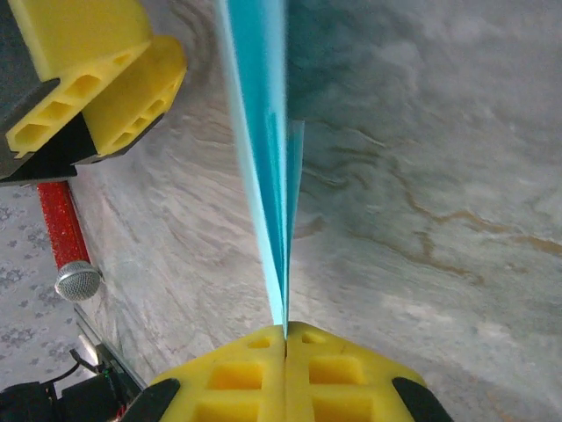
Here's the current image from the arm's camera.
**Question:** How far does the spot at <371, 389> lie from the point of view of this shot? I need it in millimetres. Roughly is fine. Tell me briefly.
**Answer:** Estimated at 60 millimetres.

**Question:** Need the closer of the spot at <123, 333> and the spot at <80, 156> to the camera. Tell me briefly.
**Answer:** The spot at <80, 156> is closest.

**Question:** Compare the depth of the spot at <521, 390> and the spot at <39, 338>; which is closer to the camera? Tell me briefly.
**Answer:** The spot at <521, 390>.

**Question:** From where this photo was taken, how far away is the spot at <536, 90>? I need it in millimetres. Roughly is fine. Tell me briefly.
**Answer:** 80 millimetres from the camera.

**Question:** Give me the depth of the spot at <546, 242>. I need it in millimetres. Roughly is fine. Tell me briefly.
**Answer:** I'd say 83 millimetres.

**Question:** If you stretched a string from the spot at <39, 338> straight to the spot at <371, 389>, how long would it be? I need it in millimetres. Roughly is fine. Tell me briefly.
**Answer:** Just about 782 millimetres.

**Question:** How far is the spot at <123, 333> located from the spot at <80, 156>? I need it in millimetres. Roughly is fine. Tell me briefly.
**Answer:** Straight line: 325 millimetres.

